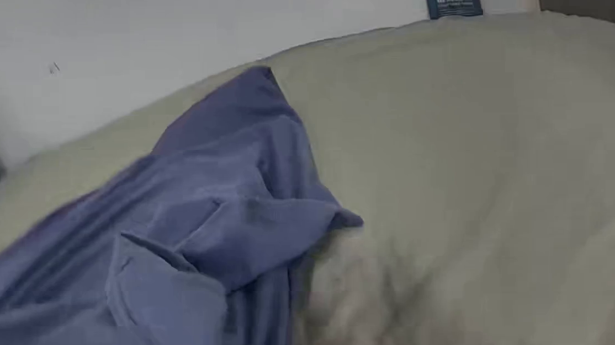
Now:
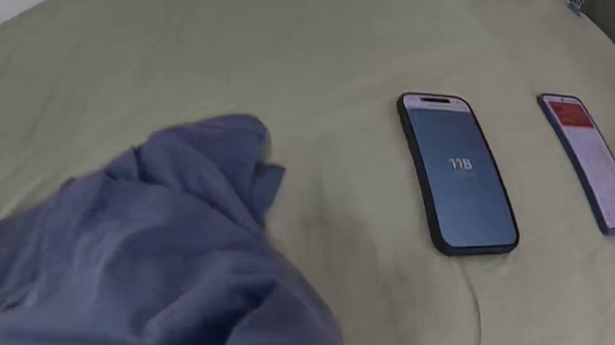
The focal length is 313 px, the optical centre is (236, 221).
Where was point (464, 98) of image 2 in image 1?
out of view
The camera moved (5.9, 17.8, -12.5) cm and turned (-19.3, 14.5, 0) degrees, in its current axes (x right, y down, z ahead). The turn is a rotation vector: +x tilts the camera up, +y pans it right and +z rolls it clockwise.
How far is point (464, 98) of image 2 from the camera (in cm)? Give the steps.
Same point in image 1: out of view, so can't triangulate
Estimated depth ≈ 22.8 cm
